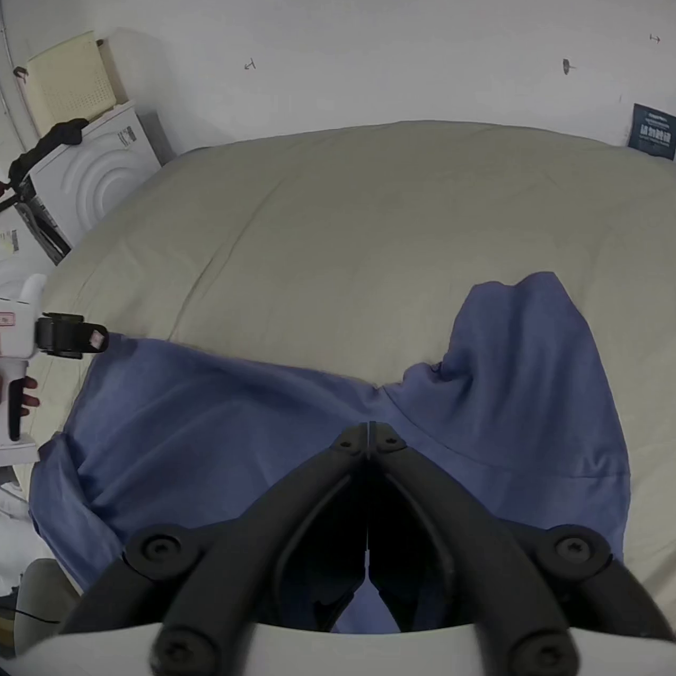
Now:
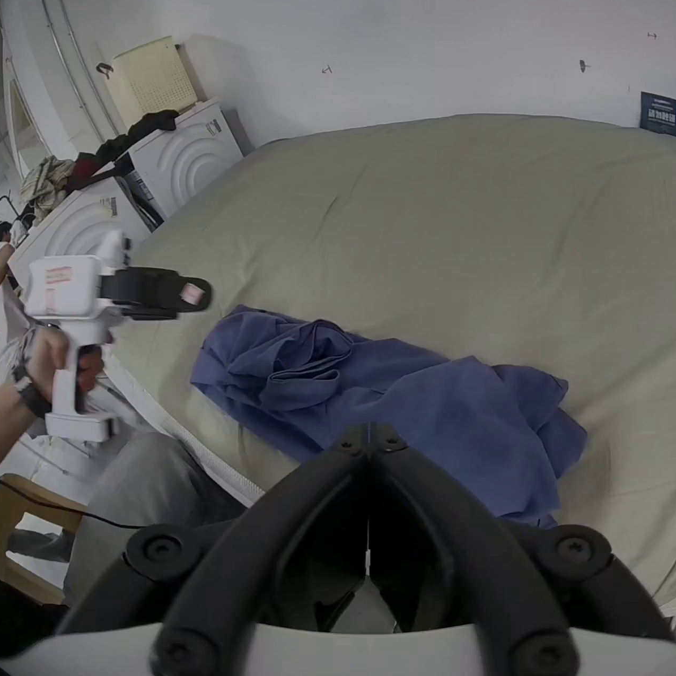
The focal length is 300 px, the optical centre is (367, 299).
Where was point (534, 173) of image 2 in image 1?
[502, 230]
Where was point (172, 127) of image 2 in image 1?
[77, 140]
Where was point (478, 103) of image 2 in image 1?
[430, 107]
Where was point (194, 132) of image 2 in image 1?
[104, 143]
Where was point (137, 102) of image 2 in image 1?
[48, 110]
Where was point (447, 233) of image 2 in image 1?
[343, 365]
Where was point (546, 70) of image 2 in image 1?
[520, 70]
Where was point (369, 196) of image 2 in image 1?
[250, 265]
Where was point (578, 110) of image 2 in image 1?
[556, 121]
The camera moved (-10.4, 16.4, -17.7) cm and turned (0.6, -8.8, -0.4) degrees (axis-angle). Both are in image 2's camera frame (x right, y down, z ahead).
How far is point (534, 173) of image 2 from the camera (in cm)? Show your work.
Same point in image 1: (502, 230)
Lens distortion: too large to triangulate
Estimated depth ≈ 50.3 cm
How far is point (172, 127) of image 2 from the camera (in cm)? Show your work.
Same point in image 1: (77, 140)
Lens distortion: too large to triangulate
Estimated depth ≈ 100.0 cm
